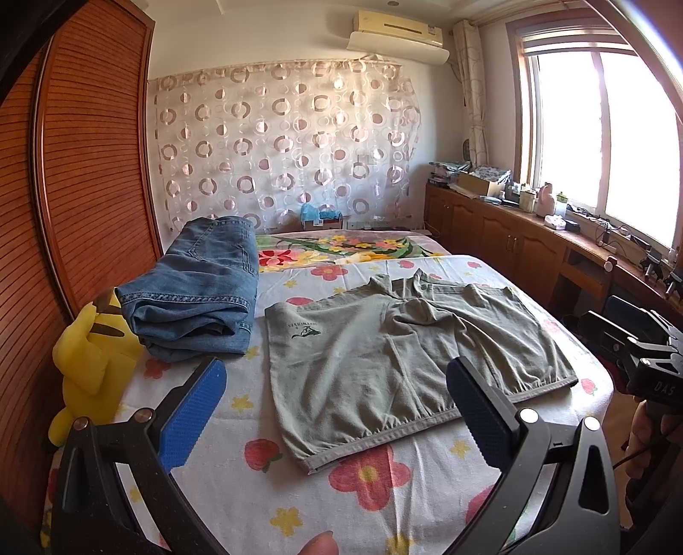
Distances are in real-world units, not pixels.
Q: Estimate the distance that separates the spot at pixel <271, 243> and the spot at pixel <304, 154>. Answer in a sentence.
A: As the crow flies, the spot at pixel <271, 243> to the spot at pixel <304, 154> is 3.1 feet.
Q: i need the depth for the spot at pixel <258, 215>
Answer in a sentence.
A: The distance from the camera to the spot at pixel <258, 215> is 6.5 feet.
Q: The spot at pixel <509, 102> and the spot at pixel <207, 322>: which one is nearer to the camera? Answer in a sentence.
A: Depth-wise, of the spot at pixel <509, 102> and the spot at pixel <207, 322>, the nearer is the spot at pixel <207, 322>.
Q: I'm checking: the spot at pixel <311, 439> further than 1 foot from the camera? Return a boolean.
A: False
Q: Check: the spot at pixel <271, 243> nearer than 9 feet to camera? Return a boolean.
A: True
Q: Say the depth of the spot at pixel <304, 154>. Answer in a sentence.
A: The spot at pixel <304, 154> appears at a camera distance of 6.0 feet.
Q: How far back from the lens is the spot at pixel <116, 293>? Answer in a sentence.
A: The camera sees the spot at pixel <116, 293> at a depth of 0.7 feet.
Q: Estimate the true distance between the spot at pixel <258, 215> and the spot at pixel <116, 293>. Answer in a sentence.
A: Measured point to point, the spot at pixel <258, 215> and the spot at pixel <116, 293> are 6.1 feet apart.
